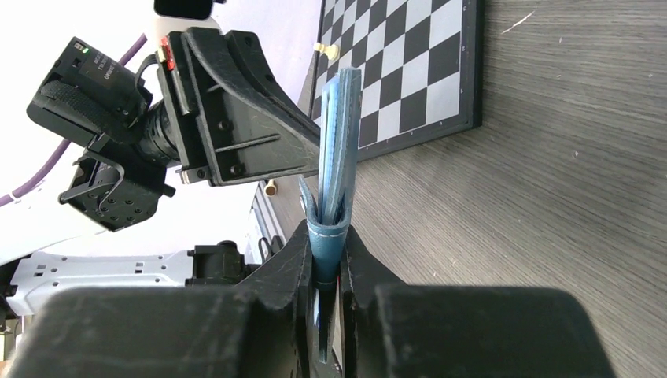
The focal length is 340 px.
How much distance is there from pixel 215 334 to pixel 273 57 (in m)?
0.697

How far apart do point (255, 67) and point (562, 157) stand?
0.666ft

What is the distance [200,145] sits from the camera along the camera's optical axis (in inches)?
8.97

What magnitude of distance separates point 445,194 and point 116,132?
0.266 m

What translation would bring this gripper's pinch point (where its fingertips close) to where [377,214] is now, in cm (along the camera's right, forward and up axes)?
(4.9, 21.8, -1.0)

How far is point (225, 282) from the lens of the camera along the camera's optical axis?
0.488 m

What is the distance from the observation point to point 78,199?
29.6 cm

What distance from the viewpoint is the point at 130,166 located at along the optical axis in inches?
11.44

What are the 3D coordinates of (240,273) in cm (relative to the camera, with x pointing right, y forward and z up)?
(-14.3, 51.0, -12.5)

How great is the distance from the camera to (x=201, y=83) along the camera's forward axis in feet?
0.692

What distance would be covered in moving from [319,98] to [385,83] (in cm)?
17.2

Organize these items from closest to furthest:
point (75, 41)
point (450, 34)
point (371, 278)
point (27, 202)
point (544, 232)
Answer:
1. point (371, 278)
2. point (544, 232)
3. point (75, 41)
4. point (450, 34)
5. point (27, 202)

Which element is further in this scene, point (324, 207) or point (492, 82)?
point (492, 82)

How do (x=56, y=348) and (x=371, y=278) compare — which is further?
(x=371, y=278)

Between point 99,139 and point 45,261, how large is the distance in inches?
9.44

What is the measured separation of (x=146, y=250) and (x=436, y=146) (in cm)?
71.7

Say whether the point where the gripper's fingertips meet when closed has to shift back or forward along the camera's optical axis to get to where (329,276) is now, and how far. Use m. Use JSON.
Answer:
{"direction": "back", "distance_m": 0.043}

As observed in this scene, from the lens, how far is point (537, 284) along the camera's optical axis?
8.20 inches

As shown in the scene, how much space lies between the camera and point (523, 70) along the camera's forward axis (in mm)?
240

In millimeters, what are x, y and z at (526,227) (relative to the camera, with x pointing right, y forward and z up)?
(125, 220, -25)

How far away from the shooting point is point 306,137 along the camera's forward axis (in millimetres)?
192

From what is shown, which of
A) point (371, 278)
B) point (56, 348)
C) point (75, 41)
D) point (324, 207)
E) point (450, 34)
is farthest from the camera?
point (450, 34)

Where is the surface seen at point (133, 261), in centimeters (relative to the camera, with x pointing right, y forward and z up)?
(-26.6, 44.3, -9.3)

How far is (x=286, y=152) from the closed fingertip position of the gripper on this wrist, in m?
0.072

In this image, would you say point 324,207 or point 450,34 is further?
point 450,34

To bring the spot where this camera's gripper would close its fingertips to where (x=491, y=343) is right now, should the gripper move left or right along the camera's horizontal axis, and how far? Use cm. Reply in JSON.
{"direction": "right", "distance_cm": 1.7}

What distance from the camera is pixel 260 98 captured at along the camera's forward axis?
0.206m
